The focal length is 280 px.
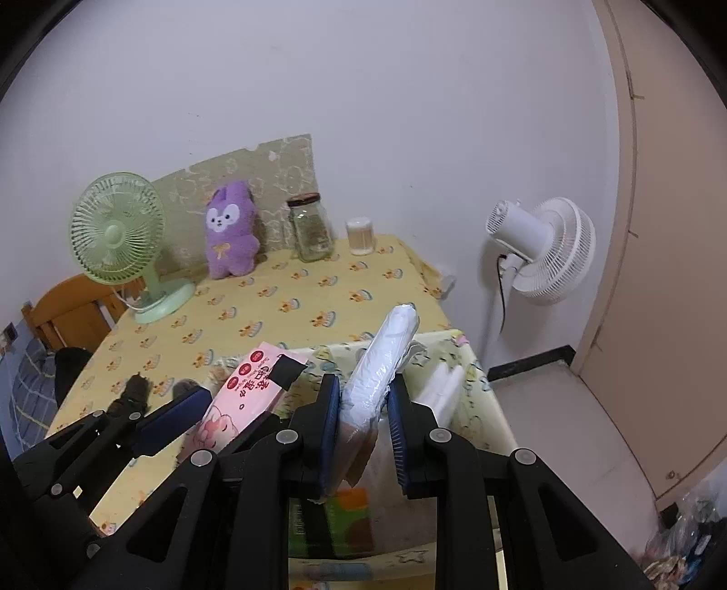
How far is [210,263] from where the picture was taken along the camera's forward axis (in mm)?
574

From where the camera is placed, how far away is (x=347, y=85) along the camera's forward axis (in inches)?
19.04

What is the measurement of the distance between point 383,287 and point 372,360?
13.78 inches

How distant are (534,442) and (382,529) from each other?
1033 millimetres

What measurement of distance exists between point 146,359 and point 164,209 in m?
0.435

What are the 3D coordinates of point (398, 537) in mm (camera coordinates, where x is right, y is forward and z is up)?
(24, 139, -147)

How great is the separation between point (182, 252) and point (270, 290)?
372 millimetres

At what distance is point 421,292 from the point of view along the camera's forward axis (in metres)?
0.433

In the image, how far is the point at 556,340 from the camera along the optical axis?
1.031 m

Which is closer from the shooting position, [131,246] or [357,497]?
[357,497]

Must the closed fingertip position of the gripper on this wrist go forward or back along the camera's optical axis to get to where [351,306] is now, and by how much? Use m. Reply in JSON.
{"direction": "forward", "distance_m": 0.297}

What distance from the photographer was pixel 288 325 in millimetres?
406

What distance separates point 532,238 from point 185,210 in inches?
33.72

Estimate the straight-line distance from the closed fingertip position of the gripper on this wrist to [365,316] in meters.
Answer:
0.273

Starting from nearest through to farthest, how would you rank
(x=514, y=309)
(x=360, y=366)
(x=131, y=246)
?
(x=360, y=366)
(x=131, y=246)
(x=514, y=309)

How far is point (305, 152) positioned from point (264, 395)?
60.7 cm

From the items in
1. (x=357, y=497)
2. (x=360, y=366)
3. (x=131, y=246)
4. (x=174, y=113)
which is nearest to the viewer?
(x=360, y=366)

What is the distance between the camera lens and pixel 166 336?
42.5 cm

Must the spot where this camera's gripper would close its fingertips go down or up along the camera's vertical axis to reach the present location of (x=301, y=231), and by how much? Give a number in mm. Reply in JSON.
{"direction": "up", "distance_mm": 206}

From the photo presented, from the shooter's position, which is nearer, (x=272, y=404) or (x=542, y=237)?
(x=272, y=404)

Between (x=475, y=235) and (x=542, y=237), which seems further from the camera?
(x=475, y=235)

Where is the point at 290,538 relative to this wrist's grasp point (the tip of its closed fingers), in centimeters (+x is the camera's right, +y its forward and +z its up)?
(-4.8, 0.8, -11.4)

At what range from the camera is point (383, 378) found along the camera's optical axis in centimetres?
11.0

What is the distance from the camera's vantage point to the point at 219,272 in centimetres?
58.1

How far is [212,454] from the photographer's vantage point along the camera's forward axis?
0.067 meters

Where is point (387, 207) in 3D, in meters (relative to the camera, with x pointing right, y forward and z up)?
(0.066, 0.664, 0.263)

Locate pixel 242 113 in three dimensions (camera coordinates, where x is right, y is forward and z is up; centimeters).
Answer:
(-27.7, 48.5, 46.4)
